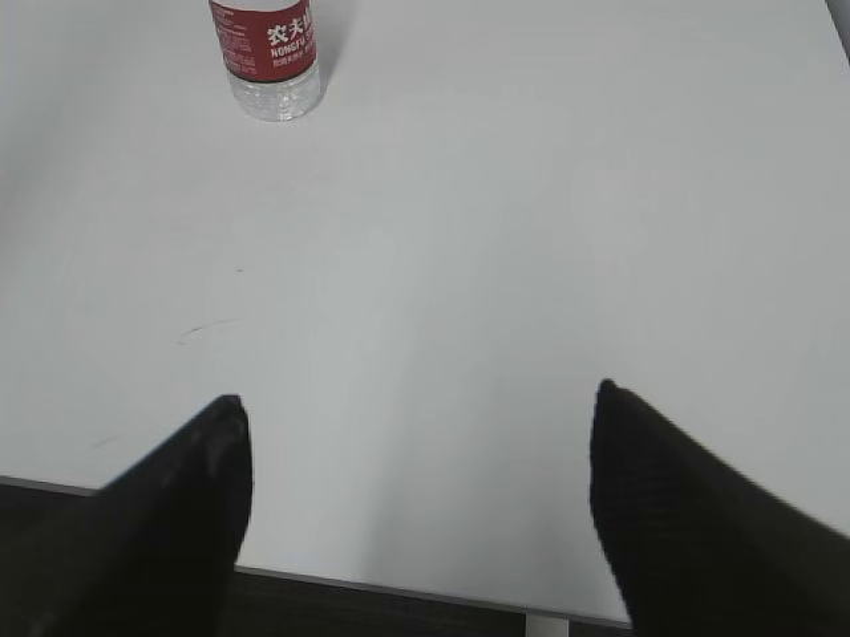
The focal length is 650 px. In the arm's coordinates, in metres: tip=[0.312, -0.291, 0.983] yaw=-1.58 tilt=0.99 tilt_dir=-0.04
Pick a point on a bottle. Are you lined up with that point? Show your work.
Bottle: pixel (267, 39)
Where the gripper would land if lowered straight down: (399, 597)
Gap right in the picture ≈ -0.084 m
Gap up in the picture ≈ 0.317 m
Picture right, in the arm's axes = (cos(yaw), sin(yaw)) = (cos(-1.58), sin(-1.58)) = (-0.009, -1.000)
Picture up, in the arm's axes = (-sin(yaw), cos(yaw)) = (1.000, -0.009)
Move = gap right * picture right + gap up * picture up = -0.084 * (-0.009, -1.000) + 0.317 * (1.000, -0.009) = (0.318, 0.081) m
Goal = tip + move = (0.312, -0.291) + (0.318, 0.081) = (0.630, -0.210) m
Distance to move = sqrt(0.318^2 + 0.081^2) = 0.328 m
Lined up (within 0.02 m)? 0.328 >= 0.02, so no
